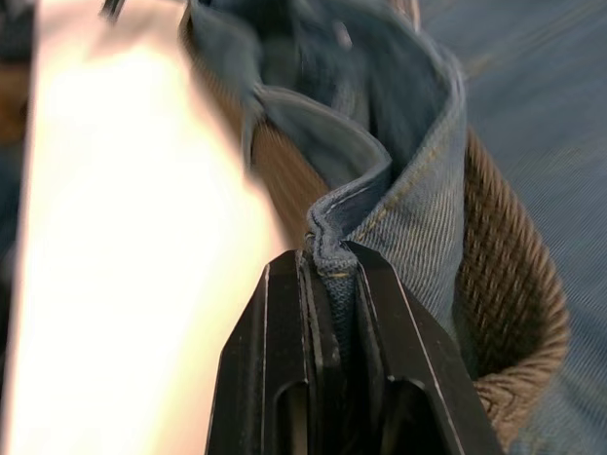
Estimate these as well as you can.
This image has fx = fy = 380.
[request] What's the camera depth reading for the point at (214, 104)?
[reply] about 10.4 inches
[request] whats closer to the camera the point at (256, 205) or the point at (407, 329)
[reply] the point at (407, 329)
[request] From where this photo was taken, how far away is the point at (223, 260)?
[reply] about 7.9 inches
[request] Tell me the distance from the viewpoint to the point at (329, 118).
[reply] about 7.3 inches
[request] Judge whether the point at (150, 237) lies more than 20 inches away from the camera. (Y/N)
[reply] N
[request] I'd like to know the distance between the point at (214, 104) and the point at (407, 329).
[reply] about 9.4 inches
[request] Using depth, how far is the point at (256, 205) from the point at (329, 118)?
[reply] about 2.6 inches
